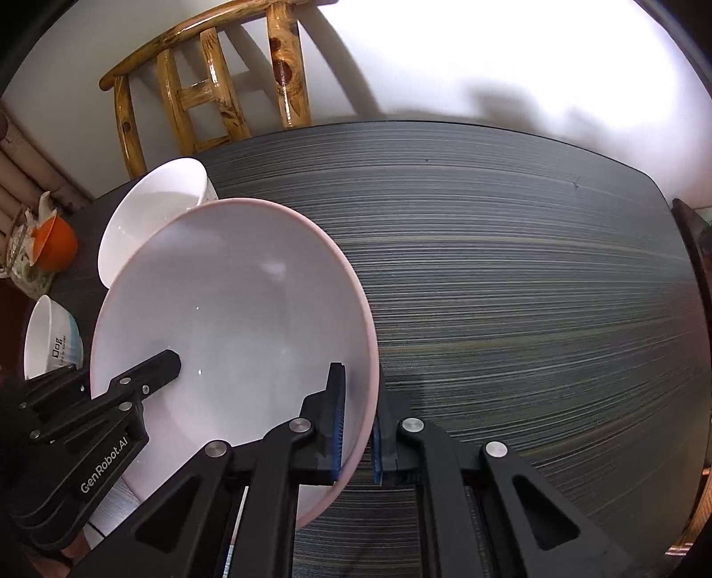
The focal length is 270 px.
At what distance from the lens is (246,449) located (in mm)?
69

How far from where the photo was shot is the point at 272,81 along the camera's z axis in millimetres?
313

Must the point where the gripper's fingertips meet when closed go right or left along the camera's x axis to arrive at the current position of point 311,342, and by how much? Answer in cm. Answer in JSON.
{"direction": "left", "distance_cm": 2.4}

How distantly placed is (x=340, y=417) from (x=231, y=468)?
38mm

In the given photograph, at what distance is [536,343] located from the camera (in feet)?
0.518

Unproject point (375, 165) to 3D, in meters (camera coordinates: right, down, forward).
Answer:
(0.018, -0.118, 0.216)

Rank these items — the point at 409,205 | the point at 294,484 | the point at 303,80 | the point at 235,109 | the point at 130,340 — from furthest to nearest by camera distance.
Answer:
the point at 235,109 → the point at 303,80 → the point at 409,205 → the point at 130,340 → the point at 294,484

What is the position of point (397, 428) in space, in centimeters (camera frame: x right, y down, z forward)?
(1.3, 3.9, 7.7)

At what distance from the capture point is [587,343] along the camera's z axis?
0.152m

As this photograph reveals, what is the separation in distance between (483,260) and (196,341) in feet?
0.660

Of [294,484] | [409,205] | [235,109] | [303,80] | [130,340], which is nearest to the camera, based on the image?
[294,484]

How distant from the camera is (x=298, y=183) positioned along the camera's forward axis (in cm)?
21.7

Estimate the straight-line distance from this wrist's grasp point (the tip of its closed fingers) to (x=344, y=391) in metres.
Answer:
0.033

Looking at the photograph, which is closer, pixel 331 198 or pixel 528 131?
pixel 331 198

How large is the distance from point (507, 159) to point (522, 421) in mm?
232

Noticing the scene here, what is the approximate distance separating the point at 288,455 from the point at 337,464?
0.014 meters

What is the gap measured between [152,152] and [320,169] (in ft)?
1.598

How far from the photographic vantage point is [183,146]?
0.331m

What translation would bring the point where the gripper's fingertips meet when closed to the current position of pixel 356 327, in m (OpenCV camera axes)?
(0.000, -0.027, -0.026)

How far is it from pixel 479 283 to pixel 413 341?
62mm

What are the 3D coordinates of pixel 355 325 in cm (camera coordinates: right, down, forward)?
(0.0, 0.9, 10.3)

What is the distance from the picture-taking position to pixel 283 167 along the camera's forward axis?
227 millimetres

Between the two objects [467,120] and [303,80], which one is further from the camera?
[467,120]

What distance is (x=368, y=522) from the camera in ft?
0.434

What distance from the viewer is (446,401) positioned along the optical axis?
154mm

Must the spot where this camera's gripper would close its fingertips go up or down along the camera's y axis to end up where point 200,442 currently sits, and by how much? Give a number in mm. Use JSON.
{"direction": "down", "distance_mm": 46}

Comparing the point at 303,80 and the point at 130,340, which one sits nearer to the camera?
the point at 130,340
